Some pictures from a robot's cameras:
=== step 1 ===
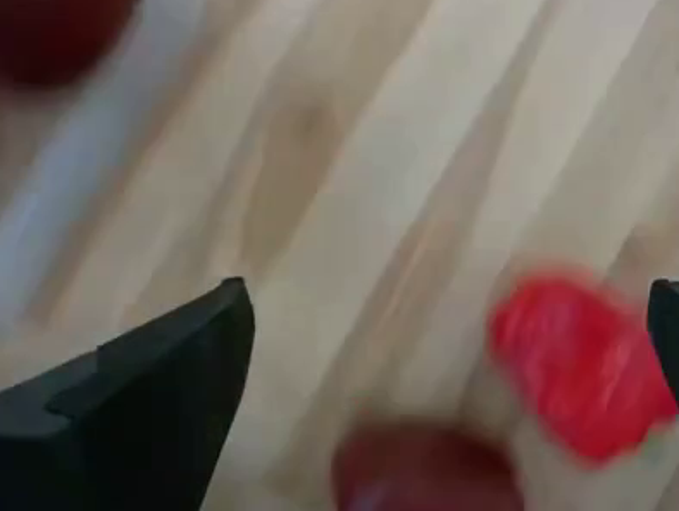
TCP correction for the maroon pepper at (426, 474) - Left 0.2 cm, then down 11.9 cm.
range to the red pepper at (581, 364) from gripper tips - 11.7 cm.
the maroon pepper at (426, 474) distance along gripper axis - 7.4 cm.
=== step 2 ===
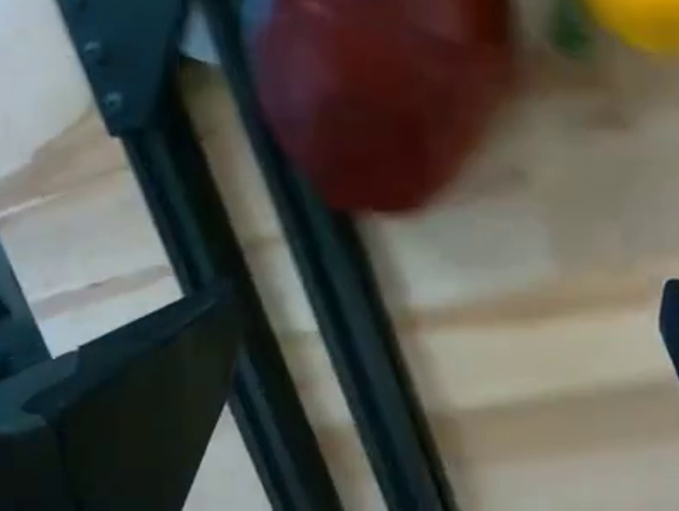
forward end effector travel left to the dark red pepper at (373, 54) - 4.7 cm.
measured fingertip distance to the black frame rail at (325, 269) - 10.9 cm.
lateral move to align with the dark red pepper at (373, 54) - Left 1.8 cm.
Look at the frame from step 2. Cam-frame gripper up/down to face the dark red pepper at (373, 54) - Up.
